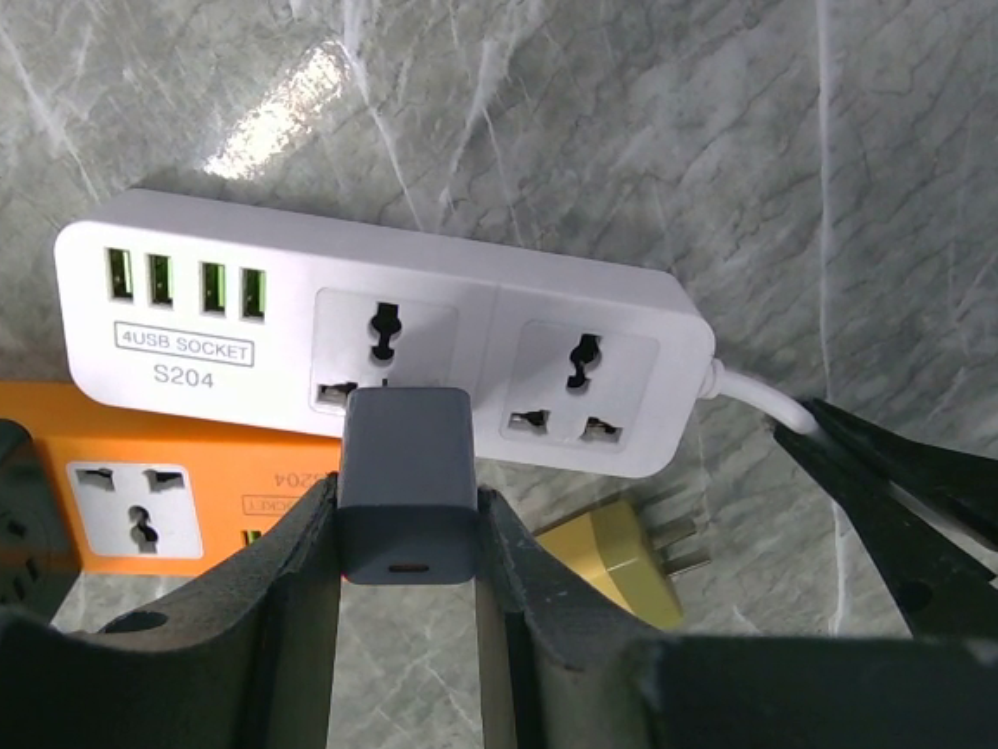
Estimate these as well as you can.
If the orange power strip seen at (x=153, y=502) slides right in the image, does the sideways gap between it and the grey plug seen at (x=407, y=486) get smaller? yes
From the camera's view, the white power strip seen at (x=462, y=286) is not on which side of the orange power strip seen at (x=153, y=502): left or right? left
